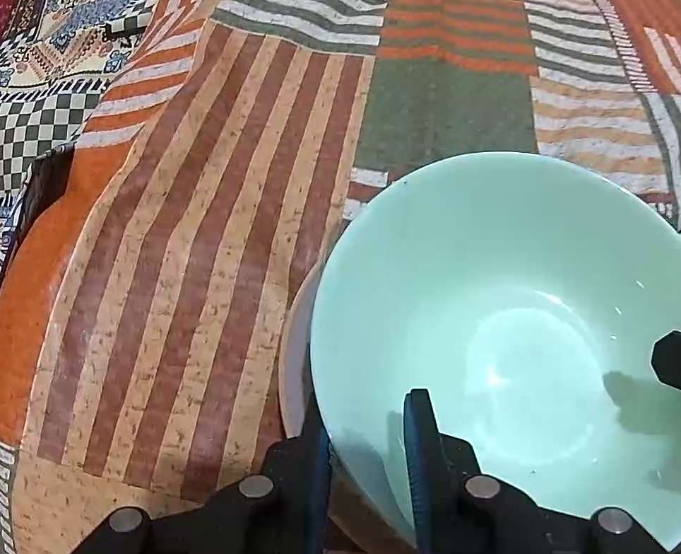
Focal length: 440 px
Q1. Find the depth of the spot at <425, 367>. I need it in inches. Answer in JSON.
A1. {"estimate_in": 5.7}

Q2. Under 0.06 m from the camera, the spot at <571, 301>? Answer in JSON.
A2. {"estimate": false}

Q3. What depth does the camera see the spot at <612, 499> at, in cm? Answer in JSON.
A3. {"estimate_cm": 11.7}

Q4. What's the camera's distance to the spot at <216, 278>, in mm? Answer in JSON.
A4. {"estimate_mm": 185}

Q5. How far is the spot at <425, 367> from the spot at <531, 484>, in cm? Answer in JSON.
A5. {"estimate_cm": 5.9}

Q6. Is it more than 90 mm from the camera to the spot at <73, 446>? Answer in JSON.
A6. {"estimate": true}

